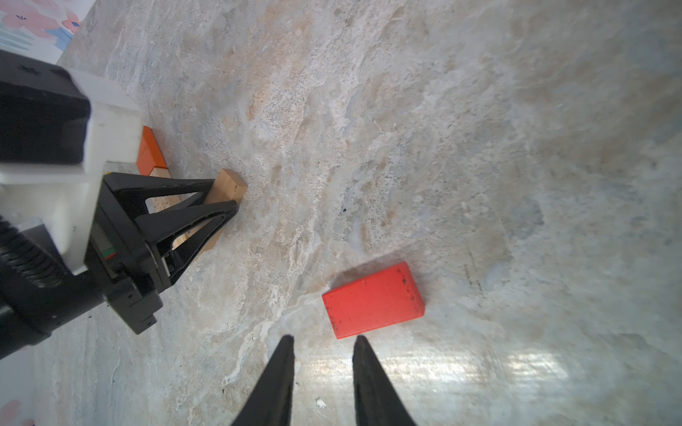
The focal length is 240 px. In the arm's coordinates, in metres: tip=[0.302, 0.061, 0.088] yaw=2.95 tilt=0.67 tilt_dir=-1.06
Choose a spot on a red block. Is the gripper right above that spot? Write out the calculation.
Red block: at (373, 300)
Where the gripper would land: (373, 301)
Offset right in the image: about 0.000 m
Offset up in the image: about 0.001 m
Image right, in the arm's axes = (cos(yaw), sin(yaw)) = (cos(2.95), sin(2.95)) = (-0.982, 0.190)
Image up, in the arm's axes = (-sin(yaw), cos(yaw)) = (-0.190, -0.982)
Move = offset right * image right + offset up * image up = 0.000 * (-0.982, 0.190) + 0.001 * (-0.190, -0.982) = (0.000, -0.001) m
New position = tip + move = (0.302, 0.061) + (0.000, -0.001) = (0.302, 0.060) m
Distance to move = sqrt(0.000^2 + (-0.001)^2) = 0.001 m
Lined up (within 0.02 m)? 0.001 < 0.02, so yes
